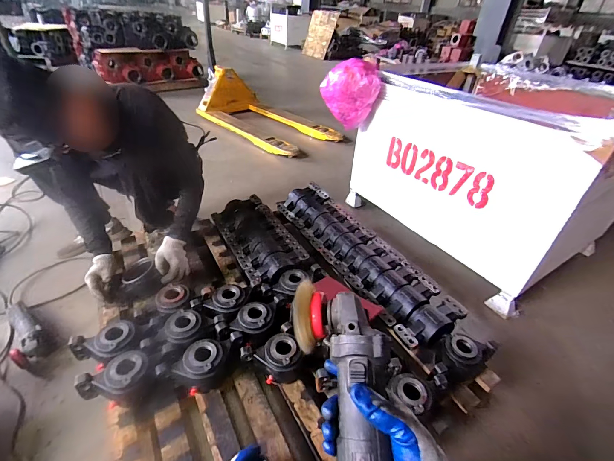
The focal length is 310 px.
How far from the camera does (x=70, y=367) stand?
97.6 cm

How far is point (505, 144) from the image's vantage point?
106.0cm

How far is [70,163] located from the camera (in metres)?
1.02

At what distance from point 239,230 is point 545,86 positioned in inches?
66.20

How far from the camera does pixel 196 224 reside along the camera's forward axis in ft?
4.87

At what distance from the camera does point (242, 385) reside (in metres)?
0.87

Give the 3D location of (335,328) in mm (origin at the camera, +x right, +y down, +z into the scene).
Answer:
(37, 129, 410)

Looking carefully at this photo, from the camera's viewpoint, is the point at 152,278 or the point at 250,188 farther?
the point at 250,188

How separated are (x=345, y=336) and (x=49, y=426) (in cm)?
96.1

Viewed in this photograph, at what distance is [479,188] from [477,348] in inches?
23.33

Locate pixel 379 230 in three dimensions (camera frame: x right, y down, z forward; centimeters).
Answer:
(42.6, 0.1, 183.3)

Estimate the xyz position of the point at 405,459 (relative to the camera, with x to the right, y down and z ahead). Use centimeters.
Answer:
(10.4, 24.2, 32.8)

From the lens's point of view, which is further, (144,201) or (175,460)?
(144,201)

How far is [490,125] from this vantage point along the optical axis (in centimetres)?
109.5

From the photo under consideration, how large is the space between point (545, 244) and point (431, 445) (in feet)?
3.25

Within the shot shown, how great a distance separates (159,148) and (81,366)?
2.391ft

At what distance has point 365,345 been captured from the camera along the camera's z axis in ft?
1.22

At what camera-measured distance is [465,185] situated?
48.10 inches

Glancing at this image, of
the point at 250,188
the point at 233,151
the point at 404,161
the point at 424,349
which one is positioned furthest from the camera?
the point at 233,151

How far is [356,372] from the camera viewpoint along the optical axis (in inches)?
14.29

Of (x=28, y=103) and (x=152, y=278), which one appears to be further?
(x=152, y=278)

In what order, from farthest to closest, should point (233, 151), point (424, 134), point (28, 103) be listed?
point (233, 151)
point (424, 134)
point (28, 103)

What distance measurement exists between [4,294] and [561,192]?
6.690ft
